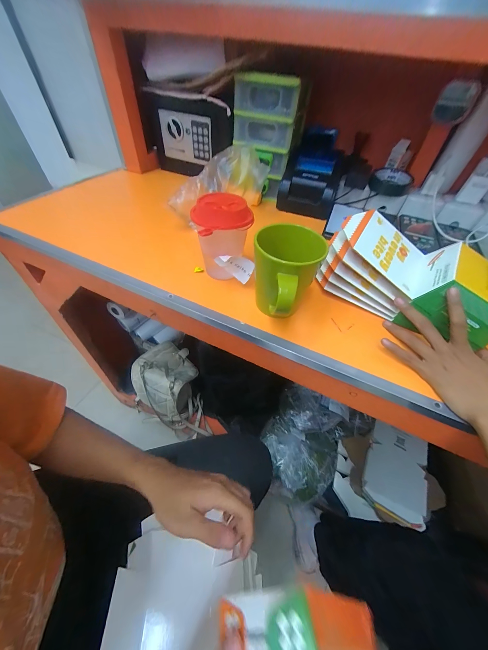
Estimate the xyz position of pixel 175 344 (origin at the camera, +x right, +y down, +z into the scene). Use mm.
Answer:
(-280, 82, 951)

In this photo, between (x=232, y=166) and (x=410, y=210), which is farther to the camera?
(x=410, y=210)

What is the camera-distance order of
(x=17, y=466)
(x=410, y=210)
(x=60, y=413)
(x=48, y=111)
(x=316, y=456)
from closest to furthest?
(x=17, y=466), (x=60, y=413), (x=410, y=210), (x=316, y=456), (x=48, y=111)

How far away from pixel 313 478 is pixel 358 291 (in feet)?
2.306

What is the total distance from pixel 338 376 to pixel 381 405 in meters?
0.074

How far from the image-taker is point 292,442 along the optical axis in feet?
2.495

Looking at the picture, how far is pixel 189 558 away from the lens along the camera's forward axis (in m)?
0.368

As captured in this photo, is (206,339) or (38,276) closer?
(206,339)

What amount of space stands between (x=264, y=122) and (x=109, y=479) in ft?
2.335

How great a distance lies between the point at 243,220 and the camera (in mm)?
307

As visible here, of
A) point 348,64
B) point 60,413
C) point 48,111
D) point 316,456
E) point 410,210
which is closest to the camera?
point 60,413

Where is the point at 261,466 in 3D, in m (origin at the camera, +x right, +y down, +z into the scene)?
(0.041, 0.327, 0.535)

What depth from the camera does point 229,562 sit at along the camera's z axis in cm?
36.3

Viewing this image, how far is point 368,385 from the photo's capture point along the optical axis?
28.8cm

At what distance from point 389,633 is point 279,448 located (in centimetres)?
41.3

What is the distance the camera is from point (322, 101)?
55.5cm

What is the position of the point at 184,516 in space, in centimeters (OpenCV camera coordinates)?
(-6.7, 21.5, 26.0)

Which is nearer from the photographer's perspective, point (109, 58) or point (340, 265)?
point (340, 265)

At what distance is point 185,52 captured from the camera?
0.447m

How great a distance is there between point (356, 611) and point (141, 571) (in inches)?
12.24

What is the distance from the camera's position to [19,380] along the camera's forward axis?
28.1 centimetres

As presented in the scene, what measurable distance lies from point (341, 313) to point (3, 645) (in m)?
0.495

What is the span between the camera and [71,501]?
15.85 inches
